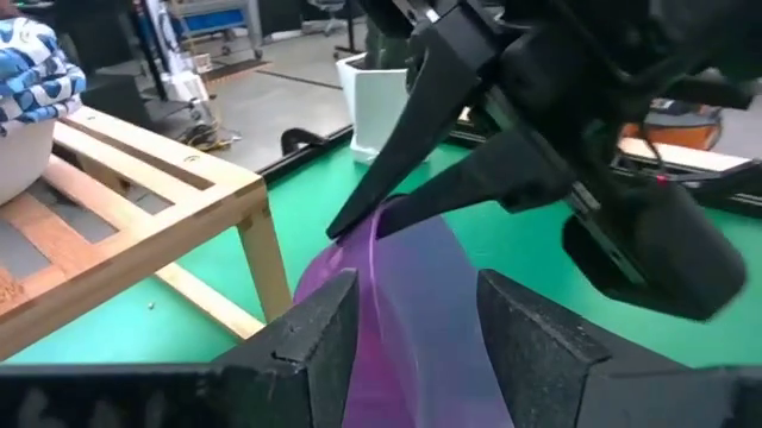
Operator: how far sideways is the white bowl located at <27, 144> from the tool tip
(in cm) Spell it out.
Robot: Left: eighteen centimetres.
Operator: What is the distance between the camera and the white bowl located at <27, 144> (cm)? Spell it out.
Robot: Eighteen centimetres.
